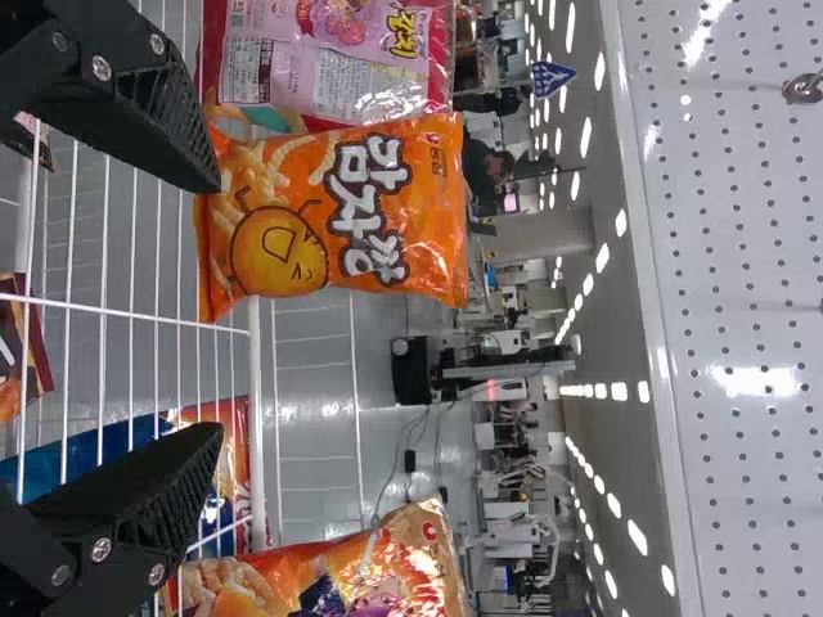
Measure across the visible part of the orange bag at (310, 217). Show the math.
Actual span ~ 22.0 cm
Edge pixels: (196, 224), (465, 209)
Apparent span = sqrt((465 - 196)**2 + (224 - 209)**2) = 269 px
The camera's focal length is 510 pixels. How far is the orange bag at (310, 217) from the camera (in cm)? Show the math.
Distance from the camera = focal length * actual span / apparent span = 510 * 22.0 / 269 = 41.7 cm
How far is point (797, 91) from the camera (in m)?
0.396
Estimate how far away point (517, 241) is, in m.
6.327
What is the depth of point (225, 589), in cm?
34.8
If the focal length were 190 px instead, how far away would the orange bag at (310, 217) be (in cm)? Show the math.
Distance from the camera = focal length * actual span / apparent span = 190 * 22.0 / 269 = 15.5 cm
